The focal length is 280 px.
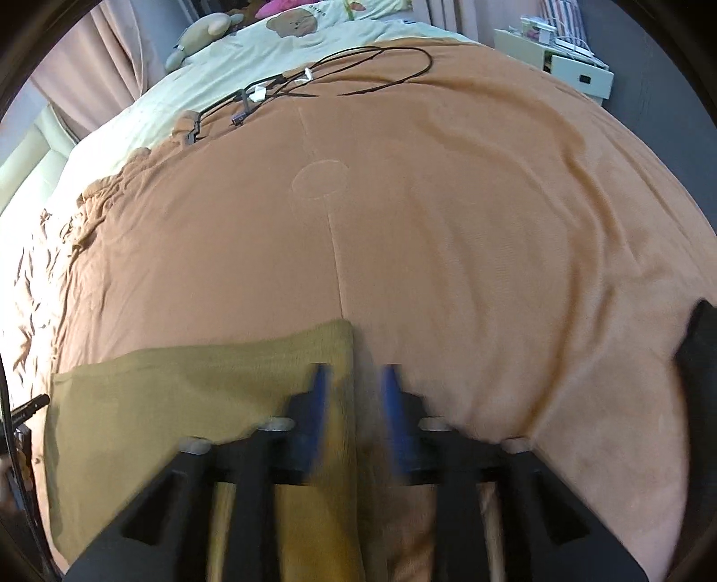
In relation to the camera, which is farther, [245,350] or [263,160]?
[263,160]

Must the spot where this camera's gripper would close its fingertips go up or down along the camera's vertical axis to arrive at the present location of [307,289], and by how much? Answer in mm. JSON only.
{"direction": "up", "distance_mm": 48}

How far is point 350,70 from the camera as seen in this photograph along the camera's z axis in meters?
0.364

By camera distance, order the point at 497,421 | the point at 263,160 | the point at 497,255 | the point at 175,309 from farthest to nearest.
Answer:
the point at 263,160 → the point at 175,309 → the point at 497,255 → the point at 497,421

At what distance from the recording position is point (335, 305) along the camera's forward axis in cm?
19.6

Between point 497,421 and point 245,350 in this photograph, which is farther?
point 245,350

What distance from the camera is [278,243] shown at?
236 mm

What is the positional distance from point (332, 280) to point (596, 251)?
0.213 m

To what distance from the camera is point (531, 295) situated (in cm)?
16.9

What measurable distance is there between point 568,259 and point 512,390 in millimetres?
111

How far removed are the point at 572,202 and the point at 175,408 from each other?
373 mm

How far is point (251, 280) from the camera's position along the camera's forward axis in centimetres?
22.5

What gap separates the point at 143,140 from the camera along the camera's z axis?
49.8 centimetres

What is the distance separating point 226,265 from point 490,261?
21.9 centimetres

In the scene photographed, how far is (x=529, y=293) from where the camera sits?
0.558 feet

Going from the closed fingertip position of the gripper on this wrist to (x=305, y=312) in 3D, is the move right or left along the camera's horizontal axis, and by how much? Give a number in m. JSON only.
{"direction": "left", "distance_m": 0.038}

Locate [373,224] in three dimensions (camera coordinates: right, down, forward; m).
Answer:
(0.011, -0.063, 0.222)

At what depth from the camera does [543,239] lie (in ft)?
0.603

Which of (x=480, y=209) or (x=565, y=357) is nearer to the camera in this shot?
(x=565, y=357)

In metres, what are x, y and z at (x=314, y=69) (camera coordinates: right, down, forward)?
(-0.083, -0.444, 0.405)

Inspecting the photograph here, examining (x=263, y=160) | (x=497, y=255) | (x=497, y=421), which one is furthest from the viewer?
(x=263, y=160)

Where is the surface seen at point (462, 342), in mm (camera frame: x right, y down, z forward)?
(63, 22, 166)

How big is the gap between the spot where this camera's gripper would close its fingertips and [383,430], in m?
0.041

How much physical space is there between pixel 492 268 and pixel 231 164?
1.077 feet

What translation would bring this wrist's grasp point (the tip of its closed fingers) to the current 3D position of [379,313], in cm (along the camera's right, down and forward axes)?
(1.3, -3.1, 5.7)

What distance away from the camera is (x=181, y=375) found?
7.68 inches

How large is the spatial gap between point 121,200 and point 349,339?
1.745 feet
